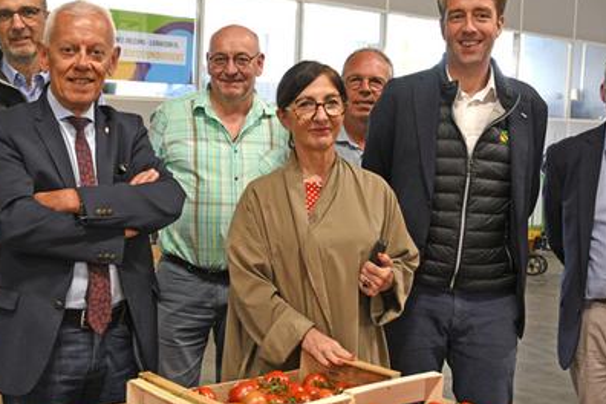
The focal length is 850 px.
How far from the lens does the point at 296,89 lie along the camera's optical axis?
231 centimetres

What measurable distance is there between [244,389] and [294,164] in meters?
0.69

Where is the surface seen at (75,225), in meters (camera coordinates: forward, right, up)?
(1.96, -0.54, -0.06)

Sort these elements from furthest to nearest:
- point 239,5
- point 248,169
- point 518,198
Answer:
1. point 239,5
2. point 248,169
3. point 518,198

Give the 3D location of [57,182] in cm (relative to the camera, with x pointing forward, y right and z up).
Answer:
(205, -61, 5)

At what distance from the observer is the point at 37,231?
1.92m

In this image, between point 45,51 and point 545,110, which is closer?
point 45,51

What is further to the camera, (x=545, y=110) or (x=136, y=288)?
(x=545, y=110)

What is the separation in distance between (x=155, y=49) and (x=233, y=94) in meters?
4.88

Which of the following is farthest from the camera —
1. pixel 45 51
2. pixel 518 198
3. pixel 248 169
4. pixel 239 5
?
pixel 239 5

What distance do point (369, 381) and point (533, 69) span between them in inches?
403

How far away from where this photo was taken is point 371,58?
3.64m

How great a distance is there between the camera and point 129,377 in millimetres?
2206

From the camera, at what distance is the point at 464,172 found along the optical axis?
256cm

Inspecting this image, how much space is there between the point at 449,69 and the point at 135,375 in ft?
4.24

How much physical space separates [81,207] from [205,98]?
1161mm

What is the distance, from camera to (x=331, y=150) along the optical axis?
2412mm

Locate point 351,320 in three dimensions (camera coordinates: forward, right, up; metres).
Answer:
(2.37, 0.13, -0.33)

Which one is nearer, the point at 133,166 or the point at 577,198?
the point at 133,166

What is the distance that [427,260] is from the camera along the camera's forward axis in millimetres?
2574

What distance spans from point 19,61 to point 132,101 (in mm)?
4845

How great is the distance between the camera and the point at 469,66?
8.43ft

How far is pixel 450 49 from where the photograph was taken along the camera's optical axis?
257 centimetres
